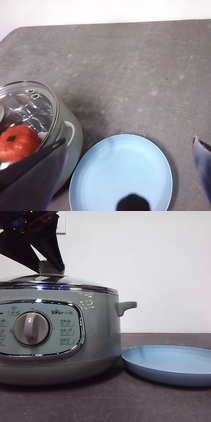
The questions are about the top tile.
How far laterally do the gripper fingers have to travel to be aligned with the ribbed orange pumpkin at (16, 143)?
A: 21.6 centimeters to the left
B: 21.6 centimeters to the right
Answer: A: 21.6 centimeters to the left
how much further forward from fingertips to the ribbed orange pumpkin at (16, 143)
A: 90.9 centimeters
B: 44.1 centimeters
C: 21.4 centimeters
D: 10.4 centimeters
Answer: C: 21.4 centimeters
